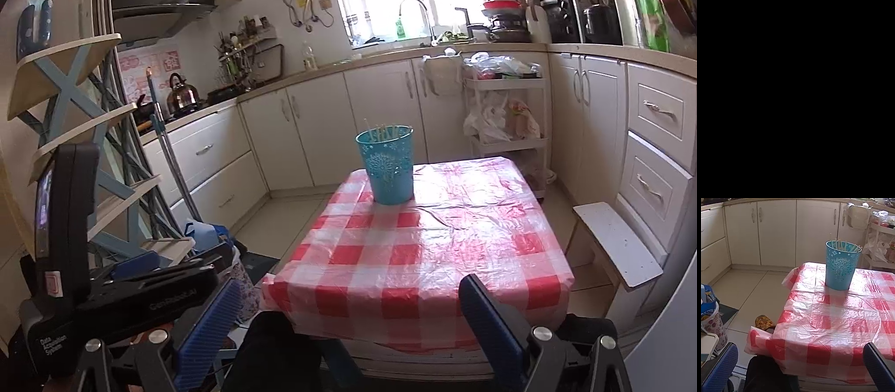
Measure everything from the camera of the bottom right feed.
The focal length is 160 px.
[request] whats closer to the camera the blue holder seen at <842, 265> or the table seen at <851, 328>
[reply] The table
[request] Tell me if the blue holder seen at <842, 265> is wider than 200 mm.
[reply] No
